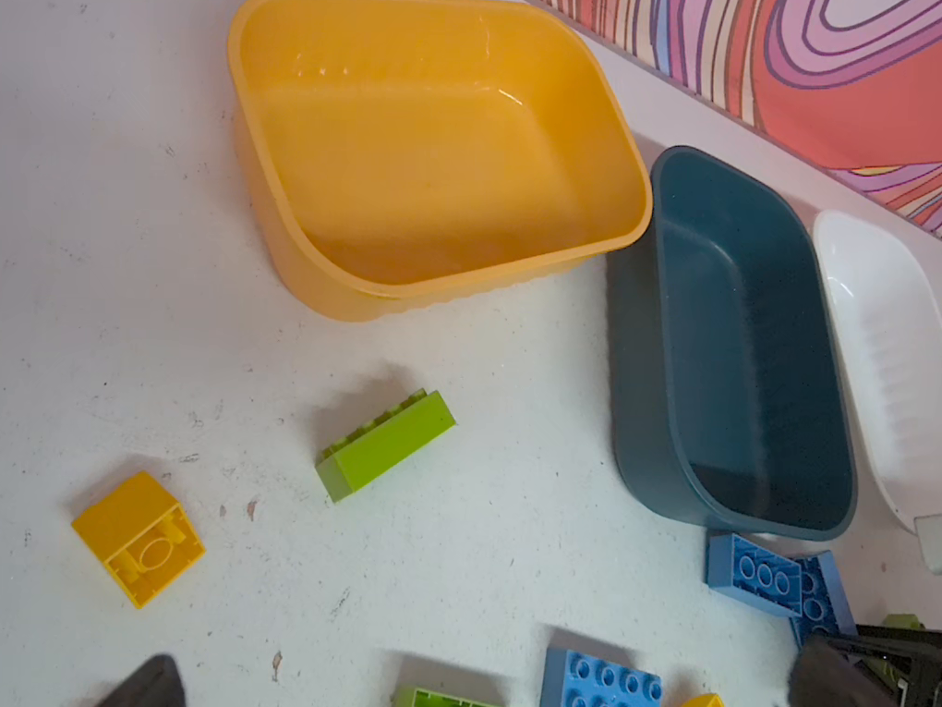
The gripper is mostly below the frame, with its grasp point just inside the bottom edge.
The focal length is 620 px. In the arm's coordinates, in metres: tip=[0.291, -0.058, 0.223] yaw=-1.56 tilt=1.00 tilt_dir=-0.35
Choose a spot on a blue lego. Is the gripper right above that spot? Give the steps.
Blue lego: at (600, 699)
Where the gripper would land: (228, 669)
Offset right in the image ≈ 0.182 m
Offset up in the image ≈ -0.016 m
Image right, in the arm's axes = (cos(yaw), sin(yaw)) = (cos(-1.56), sin(-1.56)) = (0.011, -1.000)
Image up, in the arm's axes = (-sin(yaw), cos(yaw)) = (1.000, 0.011)
Move = offset right × image right + offset up × image up = 0.182 × (0.011, -1.000) + (-0.016) × (1.000, 0.011) = (-0.014, -0.182) m
New position = tip + move = (0.291, -0.058) + (-0.014, -0.182) = (0.277, -0.240) m
Distance to move = √((-0.014)² + (-0.182)²) = 0.183 m
Lined up (within 0.02 m)? 0.183 ≥ 0.02, so no
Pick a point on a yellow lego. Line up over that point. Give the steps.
Yellow lego: at (133, 529)
Where the gripper would land: (228, 669)
Offset right in the image ≈ -0.048 m
Offset up in the image ≈ 0.047 m
Image right, in the arm's axes = (cos(yaw), sin(yaw)) = (cos(-1.56), sin(-1.56)) = (0.011, -1.000)
Image up, in the arm's axes = (-sin(yaw), cos(yaw)) = (1.000, 0.011)
Move = offset right × image right + offset up × image up = -0.048 × (0.011, -1.000) + 0.047 × (1.000, 0.011) = (0.046, 0.049) m
New position = tip + move = (0.291, -0.058) + (0.046, 0.049) = (0.337, -0.009) m
Distance to move = √(0.046² + 0.049²) = 0.067 m
Lined up before the move (within 0.02 m)? 0.067 ≥ 0.02, so no
